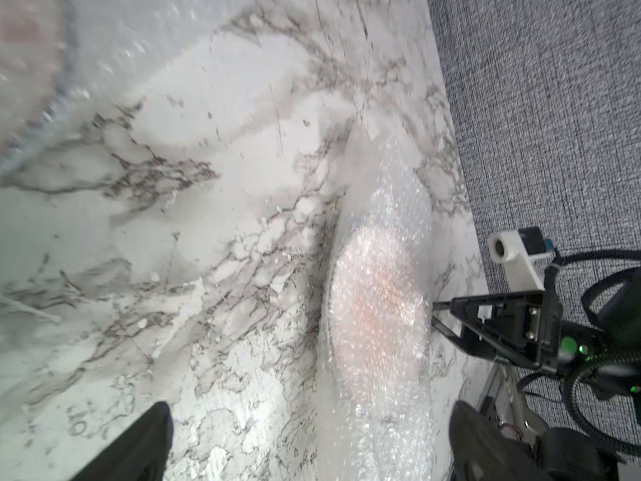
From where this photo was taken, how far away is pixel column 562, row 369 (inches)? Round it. Maybe 12 inches.
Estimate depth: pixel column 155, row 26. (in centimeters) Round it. About 18 centimeters.
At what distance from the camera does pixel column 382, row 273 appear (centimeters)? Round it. Estimated at 31 centimeters.
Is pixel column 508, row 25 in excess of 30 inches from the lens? no
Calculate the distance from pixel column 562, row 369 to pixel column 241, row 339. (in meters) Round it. About 0.32 meters, straight-line.
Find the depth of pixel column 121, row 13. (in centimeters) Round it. Approximately 16 centimeters.
